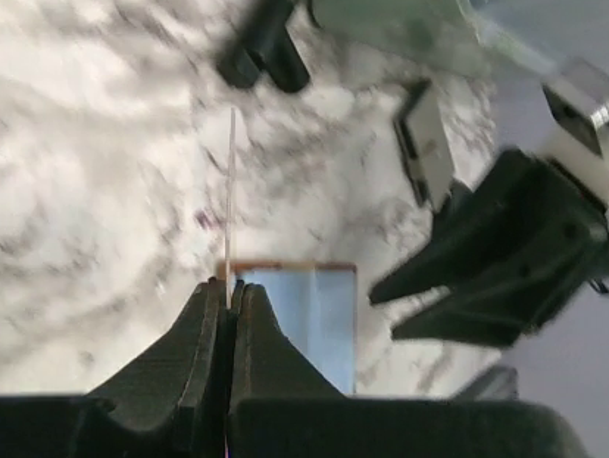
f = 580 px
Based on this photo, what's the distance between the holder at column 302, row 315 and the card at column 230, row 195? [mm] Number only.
109
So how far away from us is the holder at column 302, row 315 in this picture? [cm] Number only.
39.3
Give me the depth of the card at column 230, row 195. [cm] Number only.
32.9
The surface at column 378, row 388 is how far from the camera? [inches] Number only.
19.5
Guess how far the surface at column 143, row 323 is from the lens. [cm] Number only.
27.7
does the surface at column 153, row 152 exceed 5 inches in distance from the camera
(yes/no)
Yes
